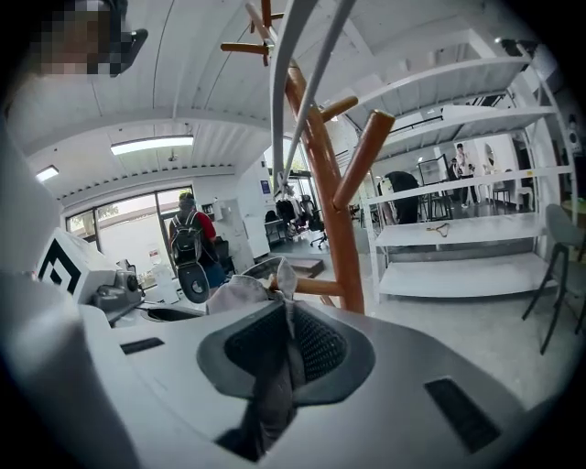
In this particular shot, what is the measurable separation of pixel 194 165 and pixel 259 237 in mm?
2475

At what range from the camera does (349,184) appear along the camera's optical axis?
11.7 cm

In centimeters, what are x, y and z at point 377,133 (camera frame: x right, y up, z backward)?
(5.8, 6.8, -7.5)

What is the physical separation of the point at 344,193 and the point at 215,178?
3.880 m

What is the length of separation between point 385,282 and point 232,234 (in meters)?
3.071

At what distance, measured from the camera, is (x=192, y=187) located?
2811 mm

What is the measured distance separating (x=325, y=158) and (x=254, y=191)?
12.977ft

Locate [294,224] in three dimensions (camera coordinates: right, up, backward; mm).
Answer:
(40, 227, -4148)

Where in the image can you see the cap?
(241, 292)

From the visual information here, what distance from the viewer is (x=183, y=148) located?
6.645 feet

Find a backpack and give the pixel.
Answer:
[188,239]

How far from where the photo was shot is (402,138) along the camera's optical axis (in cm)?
77.4

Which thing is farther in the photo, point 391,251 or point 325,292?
point 391,251

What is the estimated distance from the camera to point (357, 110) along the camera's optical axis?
3.134ft

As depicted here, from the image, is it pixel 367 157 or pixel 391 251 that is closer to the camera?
pixel 367 157

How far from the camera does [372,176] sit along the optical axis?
1438mm

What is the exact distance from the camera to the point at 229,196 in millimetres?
3330

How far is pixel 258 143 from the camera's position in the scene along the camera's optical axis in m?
2.603

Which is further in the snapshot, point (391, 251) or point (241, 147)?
point (241, 147)
